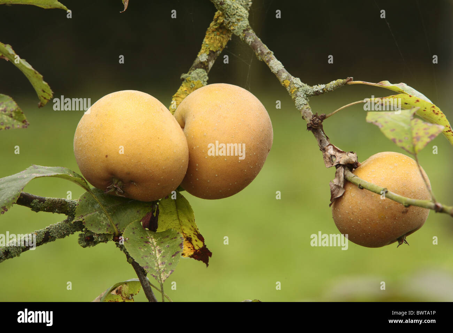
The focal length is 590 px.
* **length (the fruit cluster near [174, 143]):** 5 in
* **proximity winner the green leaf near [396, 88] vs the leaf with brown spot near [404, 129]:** The leaf with brown spot
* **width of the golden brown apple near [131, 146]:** 3 in
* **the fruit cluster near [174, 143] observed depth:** 13 in
